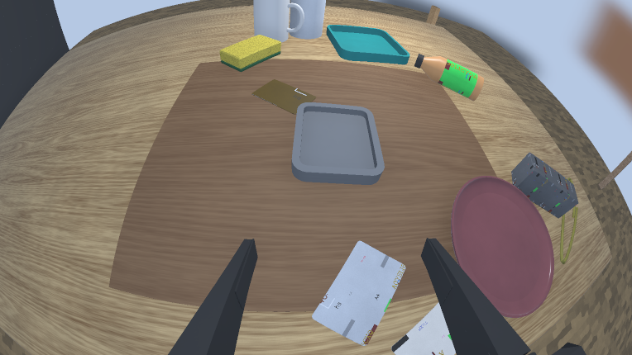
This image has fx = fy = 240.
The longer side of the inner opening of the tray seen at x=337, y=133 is 10 centimeters.
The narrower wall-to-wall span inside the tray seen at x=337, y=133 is 8 centimeters.
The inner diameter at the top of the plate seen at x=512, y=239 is 19 centimeters.
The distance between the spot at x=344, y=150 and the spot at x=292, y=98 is 13 centimeters.
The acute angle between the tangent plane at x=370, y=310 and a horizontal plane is 0°.
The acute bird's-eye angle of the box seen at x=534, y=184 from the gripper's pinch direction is 27°.
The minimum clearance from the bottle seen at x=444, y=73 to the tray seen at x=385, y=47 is 2 centimeters.
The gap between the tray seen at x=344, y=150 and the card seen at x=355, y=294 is 7 centimeters.
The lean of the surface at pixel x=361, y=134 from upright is 90°.
